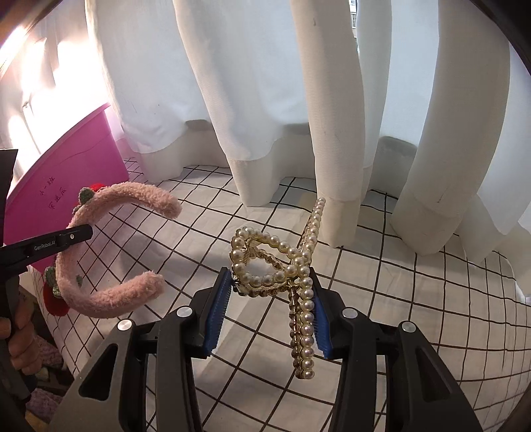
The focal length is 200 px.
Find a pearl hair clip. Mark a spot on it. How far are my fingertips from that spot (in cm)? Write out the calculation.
Where the fingertips would meet: pixel (268, 282), depth ≈ 12.9 cm
Pearl hair clip: pixel (292, 278), depth ≈ 10.7 cm
Forward = object depth − fingertip depth = 10.7 − 12.9 = -2.2 cm
Right of the fingertips ≈ 1.3 cm
Down from the fingertips ≈ -0.9 cm
Straight-line distance = √(forward² + right² + down²) = √((-2.2)² + 1.3² + (-0.9)²) = 2.7 cm
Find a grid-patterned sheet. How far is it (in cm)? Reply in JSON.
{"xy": [257, 372], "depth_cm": 14.2}
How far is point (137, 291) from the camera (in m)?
0.123
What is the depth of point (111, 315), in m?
0.116
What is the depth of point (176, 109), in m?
0.285
